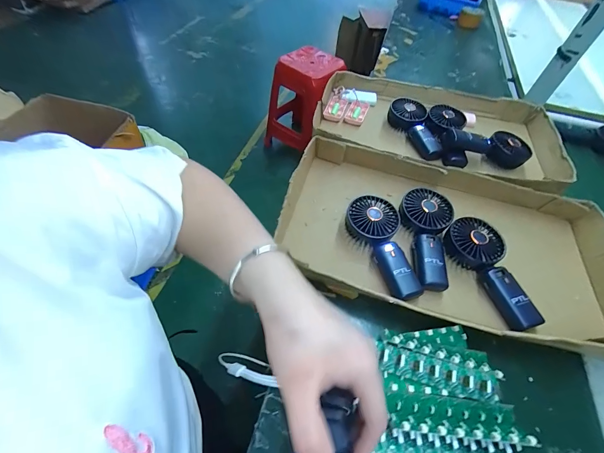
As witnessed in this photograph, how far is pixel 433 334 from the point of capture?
39.9cm

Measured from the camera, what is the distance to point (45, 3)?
6.003 ft

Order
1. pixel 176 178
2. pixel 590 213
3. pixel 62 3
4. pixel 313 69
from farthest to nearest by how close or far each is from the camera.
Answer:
1. pixel 62 3
2. pixel 313 69
3. pixel 590 213
4. pixel 176 178

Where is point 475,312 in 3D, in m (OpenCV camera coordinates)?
(0.258, 0.127, 0.434)

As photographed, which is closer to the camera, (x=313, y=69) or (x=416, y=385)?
(x=416, y=385)

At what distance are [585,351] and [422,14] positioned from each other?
135.7 centimetres

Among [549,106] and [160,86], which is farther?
[160,86]

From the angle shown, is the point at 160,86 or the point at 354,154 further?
the point at 160,86

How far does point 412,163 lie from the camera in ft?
1.846

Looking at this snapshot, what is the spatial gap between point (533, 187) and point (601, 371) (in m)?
0.305

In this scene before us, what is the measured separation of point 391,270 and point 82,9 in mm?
2623

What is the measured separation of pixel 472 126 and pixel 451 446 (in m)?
0.664

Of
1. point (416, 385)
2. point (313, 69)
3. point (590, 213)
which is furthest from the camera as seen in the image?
point (313, 69)

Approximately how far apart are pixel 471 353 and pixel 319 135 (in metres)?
0.439

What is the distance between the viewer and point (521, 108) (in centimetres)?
72.1

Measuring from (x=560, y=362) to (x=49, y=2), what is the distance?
2930 millimetres

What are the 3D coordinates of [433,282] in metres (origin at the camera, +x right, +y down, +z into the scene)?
(0.197, 0.084, 0.439)

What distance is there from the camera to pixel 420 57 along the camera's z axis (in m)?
0.983

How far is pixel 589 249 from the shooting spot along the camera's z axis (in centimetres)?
49.8

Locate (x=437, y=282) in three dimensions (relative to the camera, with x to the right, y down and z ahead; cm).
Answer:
(20.4, 8.5, 44.0)

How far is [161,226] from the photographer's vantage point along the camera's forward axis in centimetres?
26.7

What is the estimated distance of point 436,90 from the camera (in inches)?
29.26

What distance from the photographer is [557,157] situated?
611 millimetres
